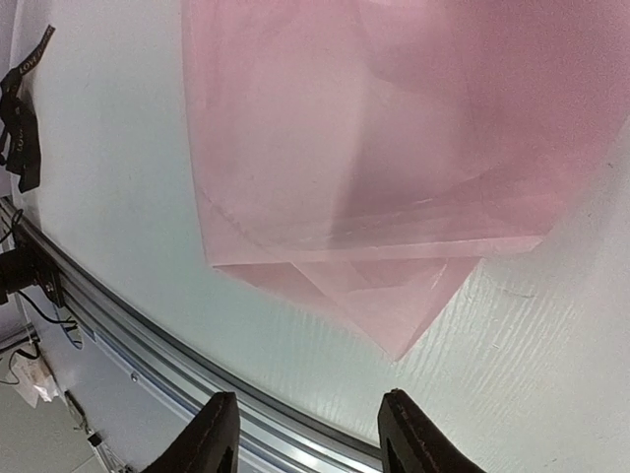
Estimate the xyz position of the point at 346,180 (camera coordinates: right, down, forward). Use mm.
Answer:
(16, -23, 136)

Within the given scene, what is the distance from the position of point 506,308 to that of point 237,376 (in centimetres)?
20.7

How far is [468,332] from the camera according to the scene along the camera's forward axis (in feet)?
0.52

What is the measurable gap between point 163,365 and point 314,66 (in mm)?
291

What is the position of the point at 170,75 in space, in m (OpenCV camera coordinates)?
(-0.094, -0.111, 0.203)

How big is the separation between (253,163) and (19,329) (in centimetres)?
76.2

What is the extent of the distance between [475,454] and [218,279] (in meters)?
0.22

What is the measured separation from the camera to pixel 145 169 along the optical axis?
24.0 centimetres

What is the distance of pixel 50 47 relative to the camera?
285 millimetres

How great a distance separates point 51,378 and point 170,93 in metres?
0.79

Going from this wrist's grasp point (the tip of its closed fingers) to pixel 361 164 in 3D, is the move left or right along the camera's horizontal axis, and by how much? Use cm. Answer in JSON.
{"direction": "right", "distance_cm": 1.9}

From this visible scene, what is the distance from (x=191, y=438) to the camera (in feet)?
0.22

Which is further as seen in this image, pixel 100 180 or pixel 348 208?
pixel 100 180

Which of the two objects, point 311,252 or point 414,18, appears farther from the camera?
point 311,252

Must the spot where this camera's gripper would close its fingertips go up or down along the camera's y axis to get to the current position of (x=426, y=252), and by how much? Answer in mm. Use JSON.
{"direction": "up", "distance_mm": 45}

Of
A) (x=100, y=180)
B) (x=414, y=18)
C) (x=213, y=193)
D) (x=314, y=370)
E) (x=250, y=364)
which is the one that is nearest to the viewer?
(x=414, y=18)

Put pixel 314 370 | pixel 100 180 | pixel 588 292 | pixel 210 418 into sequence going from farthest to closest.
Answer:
pixel 100 180
pixel 314 370
pixel 588 292
pixel 210 418

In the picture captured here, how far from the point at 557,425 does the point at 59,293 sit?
0.55 m

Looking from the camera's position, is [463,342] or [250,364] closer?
[463,342]

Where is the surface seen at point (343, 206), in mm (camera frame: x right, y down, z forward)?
(15, -13, 142)

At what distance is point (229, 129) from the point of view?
0.16 m

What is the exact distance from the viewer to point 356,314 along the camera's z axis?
17.6 cm

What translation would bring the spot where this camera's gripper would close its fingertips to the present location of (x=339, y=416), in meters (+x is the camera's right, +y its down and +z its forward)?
(0.020, 0.076, 0.124)

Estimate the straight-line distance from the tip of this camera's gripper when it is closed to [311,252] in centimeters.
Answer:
8.2

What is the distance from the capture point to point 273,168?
15.4cm

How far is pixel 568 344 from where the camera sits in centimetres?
13.2

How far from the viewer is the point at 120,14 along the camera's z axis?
0.697 ft
